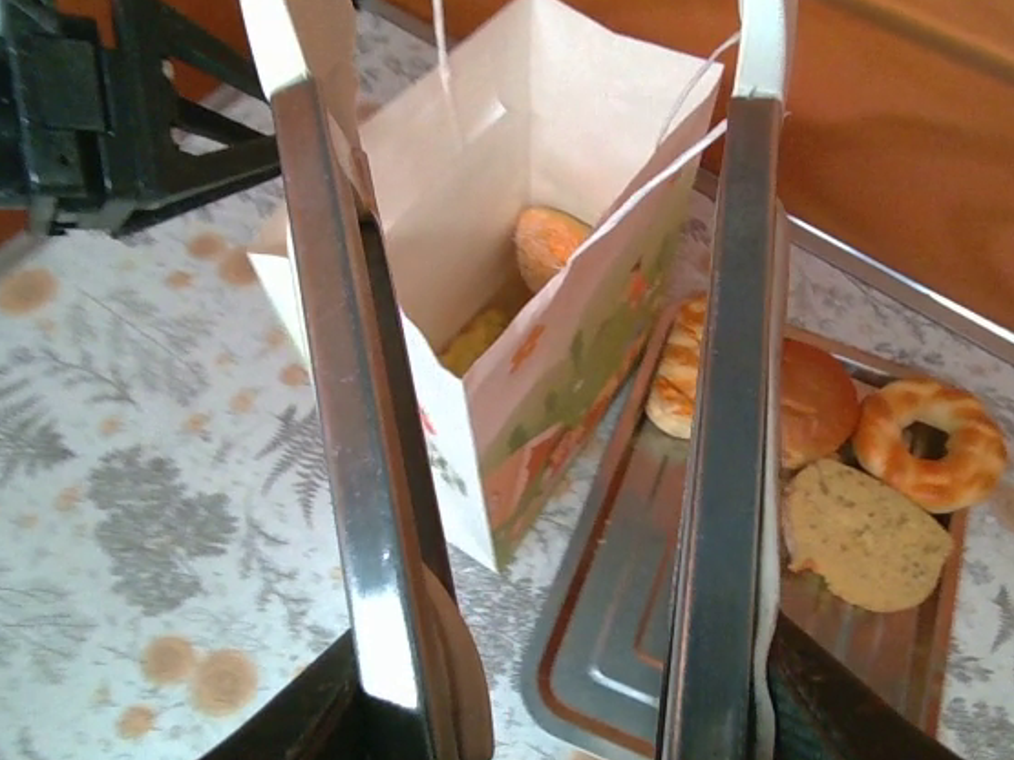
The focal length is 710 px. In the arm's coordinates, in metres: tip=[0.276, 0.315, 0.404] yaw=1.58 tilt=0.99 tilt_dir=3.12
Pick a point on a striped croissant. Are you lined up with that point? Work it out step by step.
Striped croissant: pixel (676, 373)
Going straight down, the gripper lands at: (539, 758)
Error right in the image ≈ 0.098 m
Error up in the image ≈ 0.245 m
Image right, in the arm's axes = (cos(yaw), sin(yaw)) = (cos(1.58), sin(1.58)) = (-0.009, 1.000)
Image up, in the arm's axes = (-sin(yaw), cos(yaw)) = (-1.000, -0.009)
Move = error right × image right + error up × image up = 0.098 × (-0.009, 1.000) + 0.245 × (-1.000, -0.009) = (-0.246, 0.096) m
Target = tip + move = (0.276, 0.315) + (-0.246, 0.096) = (0.030, 0.411) m
Length of the move = √((-0.246)² + 0.096²) = 0.264 m
Lined up (within 0.02 m)? 0.264 ≥ 0.02, so no
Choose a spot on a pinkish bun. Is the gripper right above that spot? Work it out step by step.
Pinkish bun: pixel (550, 242)
Going straight down, the gripper lands at: (539, 758)
Error right in the image ≈ 0.006 m
Error up in the image ≈ 0.299 m
Image right, in the arm's axes = (cos(yaw), sin(yaw)) = (cos(1.58), sin(1.58)) = (-0.009, 1.000)
Image up, in the arm's axes = (-sin(yaw), cos(yaw)) = (-1.000, -0.009)
Move = error right × image right + error up × image up = 0.006 × (-0.009, 1.000) + 0.299 × (-1.000, -0.009) = (-0.299, 0.003) m
Target = tip + move = (0.276, 0.315) + (-0.299, 0.003) = (-0.023, 0.318) m
Length of the move = √((-0.299)² + 0.003²) = 0.299 m
Lined up (within 0.02 m)? 0.299 ≥ 0.02, so no
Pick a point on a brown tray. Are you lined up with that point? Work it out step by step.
Brown tray: pixel (642, 642)
Going straight down, the gripper lands at: (539, 758)
Error right in the image ≈ 0.068 m
Error up in the image ≈ 0.068 m
Image right, in the arm's axes = (cos(yaw), sin(yaw)) = (cos(1.58), sin(1.58)) = (-0.009, 1.000)
Image up, in the arm's axes = (-sin(yaw), cos(yaw)) = (-1.000, -0.009)
Move = error right × image right + error up × image up = 0.068 × (-0.009, 1.000) + 0.068 × (-1.000, -0.009) = (-0.069, 0.067) m
Target = tip + move = (0.276, 0.315) + (-0.069, 0.067) = (0.207, 0.382) m
Length of the move = √((-0.069)² + 0.067²) = 0.096 m
Lined up (within 0.02 m)? 0.096 ≥ 0.02, so no
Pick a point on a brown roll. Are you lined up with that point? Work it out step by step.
Brown roll: pixel (815, 402)
Going straight down, the gripper lands at: (539, 758)
Error right in the image ≈ 0.195 m
Error up in the image ≈ 0.220 m
Image right, in the arm's axes = (cos(yaw), sin(yaw)) = (cos(1.58), sin(1.58)) = (-0.009, 1.000)
Image up, in the arm's axes = (-sin(yaw), cos(yaw)) = (-1.000, -0.009)
Move = error right × image right + error up × image up = 0.195 × (-0.009, 1.000) + 0.220 × (-1.000, -0.009) = (-0.222, 0.193) m
Target = tip + move = (0.276, 0.315) + (-0.222, 0.193) = (0.054, 0.508) m
Length of the move = √((-0.222)² + 0.193²) = 0.294 m
Lined up (within 0.02 m)? 0.294 ≥ 0.02, so no
